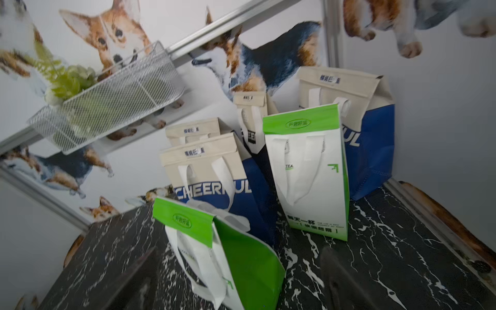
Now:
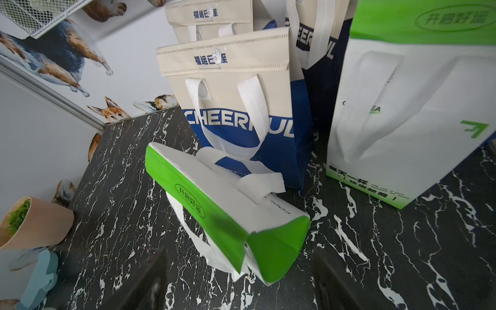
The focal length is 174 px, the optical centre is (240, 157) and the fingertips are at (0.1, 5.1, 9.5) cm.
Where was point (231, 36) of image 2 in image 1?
[206, 139]
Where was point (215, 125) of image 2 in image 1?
[198, 196]
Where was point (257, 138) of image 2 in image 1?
[228, 199]
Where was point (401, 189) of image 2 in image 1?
[333, 219]
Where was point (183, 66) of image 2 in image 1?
[177, 158]
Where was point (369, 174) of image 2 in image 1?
[310, 213]
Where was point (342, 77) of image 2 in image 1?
[268, 152]
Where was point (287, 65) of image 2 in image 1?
[236, 149]
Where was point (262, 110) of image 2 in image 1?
[228, 176]
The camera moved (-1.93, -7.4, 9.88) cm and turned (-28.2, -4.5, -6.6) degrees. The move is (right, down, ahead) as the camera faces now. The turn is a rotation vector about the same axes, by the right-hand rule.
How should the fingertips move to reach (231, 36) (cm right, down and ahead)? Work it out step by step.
Match in image 1: (206, 139)
Lens distortion: small
With the camera's turn undone = (206, 139) rotated by (28.2, 4.5, 6.6) degrees = (223, 36)
Shift in x = 223 − 231 = -8 px, too small to triangulate
Depth by eye ≈ 17.9 cm
Right of the camera ≈ -1.0 cm
Down from the camera ≈ -11.6 cm
From the fingertips = (right, down, depth) − fingertips = (-1.0, -11.6, 17.9) − (0.1, 5.1, 9.5) = (-1.1, -16.7, 8.4) cm
If I closed now, would that point be between the fingertips? no
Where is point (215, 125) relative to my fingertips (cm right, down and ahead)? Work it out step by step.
Match in image 1: (198, 196)
Lens distortion: small, but non-square pixels can throw off triangulation
Depth by eye ≈ 28.9 cm
Right of the camera ≈ -4.3 cm
Down from the camera ≈ -4.9 cm
From the fingertips = (right, down, depth) − fingertips = (-4.3, -4.9, 28.9) − (0.1, 5.1, 9.5) = (-4.4, -10.0, 19.4) cm
If I closed now, would that point be between the fingertips? no
